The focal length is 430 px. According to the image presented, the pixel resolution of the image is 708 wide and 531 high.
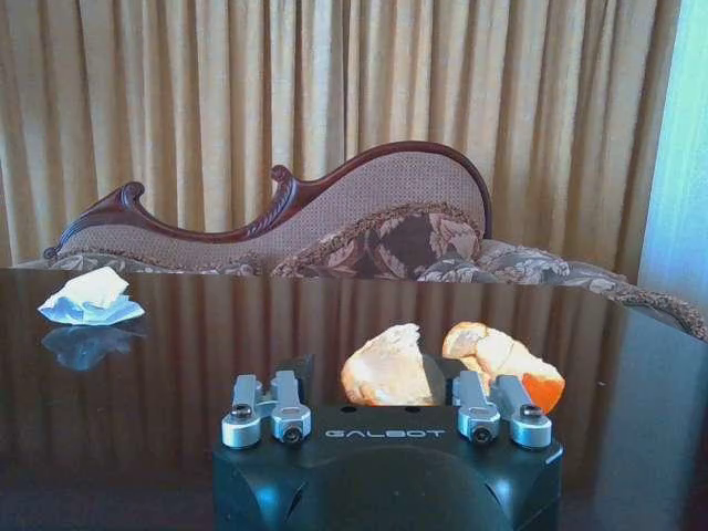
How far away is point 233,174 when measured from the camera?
2.126m

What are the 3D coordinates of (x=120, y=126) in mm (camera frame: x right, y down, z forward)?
(-1112, -682, 2081)

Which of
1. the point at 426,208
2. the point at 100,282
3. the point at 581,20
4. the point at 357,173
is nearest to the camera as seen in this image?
the point at 100,282

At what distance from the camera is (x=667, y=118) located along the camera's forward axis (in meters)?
1.710

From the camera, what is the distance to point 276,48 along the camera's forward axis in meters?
1.993

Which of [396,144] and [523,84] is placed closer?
[396,144]

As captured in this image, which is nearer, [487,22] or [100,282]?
[100,282]

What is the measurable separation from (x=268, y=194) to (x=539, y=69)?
143.5 centimetres

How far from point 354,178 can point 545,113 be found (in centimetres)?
116.9

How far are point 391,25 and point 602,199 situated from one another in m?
1.362

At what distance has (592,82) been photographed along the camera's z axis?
6.863 feet

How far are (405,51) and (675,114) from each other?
3.795 feet

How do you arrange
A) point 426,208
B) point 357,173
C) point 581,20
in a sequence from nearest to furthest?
1. point 426,208
2. point 357,173
3. point 581,20

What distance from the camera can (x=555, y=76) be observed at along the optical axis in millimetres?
2086

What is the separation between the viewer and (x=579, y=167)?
2.162 meters

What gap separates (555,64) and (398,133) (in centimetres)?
82.1

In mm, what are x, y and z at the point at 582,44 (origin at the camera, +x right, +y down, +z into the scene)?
(1095, -1049, 2024)

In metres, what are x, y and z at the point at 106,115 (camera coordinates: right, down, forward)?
(-1.165, -0.728, 2.060)

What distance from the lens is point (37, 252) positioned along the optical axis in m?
2.163

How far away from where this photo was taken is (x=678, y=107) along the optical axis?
5.434ft

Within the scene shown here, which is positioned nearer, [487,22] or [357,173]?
[357,173]

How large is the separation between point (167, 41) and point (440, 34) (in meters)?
1.284

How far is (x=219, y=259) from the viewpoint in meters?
1.604
